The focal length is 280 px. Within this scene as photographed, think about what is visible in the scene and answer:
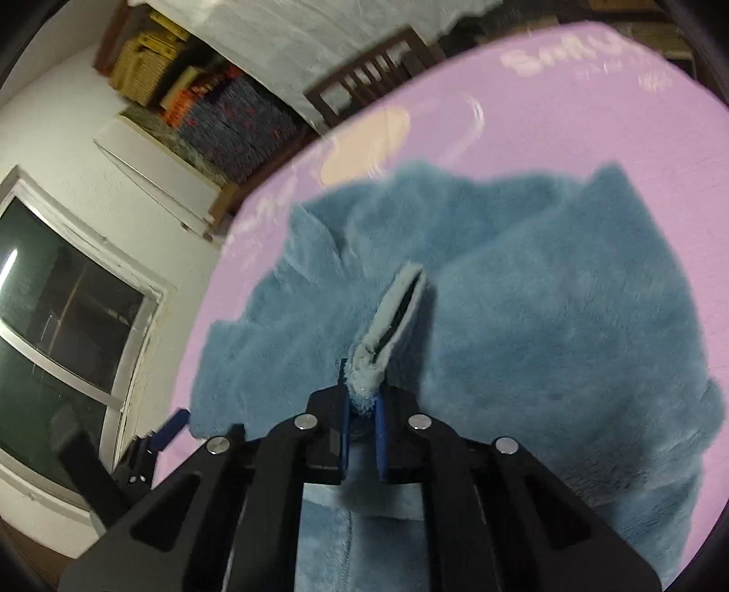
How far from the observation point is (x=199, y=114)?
3.300 feet

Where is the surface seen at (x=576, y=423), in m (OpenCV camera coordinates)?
(0.084, 0.049, 0.078)

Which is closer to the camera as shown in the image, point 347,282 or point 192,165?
point 347,282

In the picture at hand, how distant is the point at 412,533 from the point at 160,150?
1.66m

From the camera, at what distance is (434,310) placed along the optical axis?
14.5 cm

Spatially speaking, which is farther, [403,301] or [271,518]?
[403,301]

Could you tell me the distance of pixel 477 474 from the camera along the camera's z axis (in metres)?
0.06

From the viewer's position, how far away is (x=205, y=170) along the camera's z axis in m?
1.25

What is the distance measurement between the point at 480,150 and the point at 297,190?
29.4 centimetres

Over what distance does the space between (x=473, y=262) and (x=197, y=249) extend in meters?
1.40

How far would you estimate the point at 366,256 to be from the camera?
0.20 metres

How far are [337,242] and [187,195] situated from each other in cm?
135.7

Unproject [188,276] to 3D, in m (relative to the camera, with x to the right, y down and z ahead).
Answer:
(-0.822, -0.109, 1.163)

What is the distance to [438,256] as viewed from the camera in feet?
0.54

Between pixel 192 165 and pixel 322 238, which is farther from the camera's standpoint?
pixel 192 165

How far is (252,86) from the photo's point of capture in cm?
89.0

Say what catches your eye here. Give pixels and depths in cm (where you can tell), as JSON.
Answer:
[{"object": "dark window", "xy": [59, 310]}, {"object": "blue fleece jacket", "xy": [524, 319], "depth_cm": 11.3}]

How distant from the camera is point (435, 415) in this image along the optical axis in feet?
0.39
